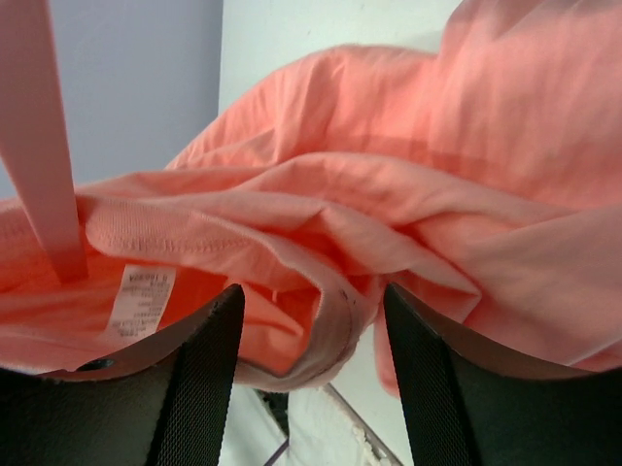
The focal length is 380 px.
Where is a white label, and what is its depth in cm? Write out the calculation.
Location: (141, 301)
Opposite edges: (115, 296), (164, 311)
Size in pixels = √((164 − 115)² + (311 − 296)²) = 51 px
Real size ≈ 2.0 cm
Distance = focal length × real size / size in pixels = 380 × 2.0 / 51 = 14.9 cm
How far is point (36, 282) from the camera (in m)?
0.153
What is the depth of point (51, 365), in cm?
12.9
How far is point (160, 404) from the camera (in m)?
0.075
